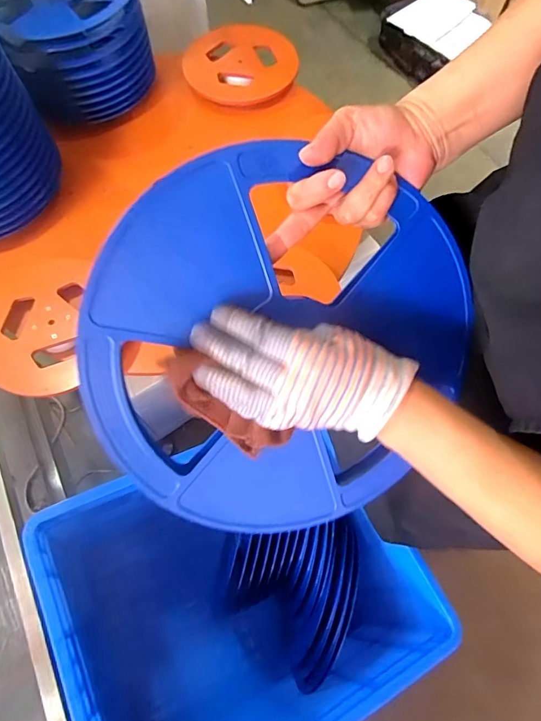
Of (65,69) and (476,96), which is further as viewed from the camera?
(65,69)

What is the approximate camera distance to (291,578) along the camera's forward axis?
32.97 inches

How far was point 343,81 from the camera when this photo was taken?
71.01 inches

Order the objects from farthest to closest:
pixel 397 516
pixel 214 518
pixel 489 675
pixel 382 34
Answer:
1. pixel 382 34
2. pixel 489 675
3. pixel 397 516
4. pixel 214 518

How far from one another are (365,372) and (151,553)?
36.52 inches

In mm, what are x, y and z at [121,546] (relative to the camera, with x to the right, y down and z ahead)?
(-354, 441, 1022)

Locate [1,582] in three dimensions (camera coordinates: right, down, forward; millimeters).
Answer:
(-432, 357, 690)

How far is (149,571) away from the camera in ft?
3.313

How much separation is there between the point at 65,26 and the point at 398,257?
2.869 ft

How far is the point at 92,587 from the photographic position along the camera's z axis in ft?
3.136

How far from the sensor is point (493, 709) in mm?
1098

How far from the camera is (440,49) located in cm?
166.6

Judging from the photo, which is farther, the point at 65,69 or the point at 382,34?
the point at 382,34

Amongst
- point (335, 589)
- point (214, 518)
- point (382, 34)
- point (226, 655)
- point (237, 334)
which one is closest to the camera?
point (237, 334)

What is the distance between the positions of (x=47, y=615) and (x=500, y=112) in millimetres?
831

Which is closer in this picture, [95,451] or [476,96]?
[476,96]

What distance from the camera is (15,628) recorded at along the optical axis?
0.670 m

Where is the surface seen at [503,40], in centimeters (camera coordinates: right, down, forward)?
(16.4, -22.5, 31.6)

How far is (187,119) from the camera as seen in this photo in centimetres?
101.7

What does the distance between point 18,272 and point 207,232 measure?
694 millimetres

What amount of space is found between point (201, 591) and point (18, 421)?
707 mm

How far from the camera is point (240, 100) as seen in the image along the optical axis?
1.027 meters

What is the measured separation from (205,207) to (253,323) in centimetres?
9.0
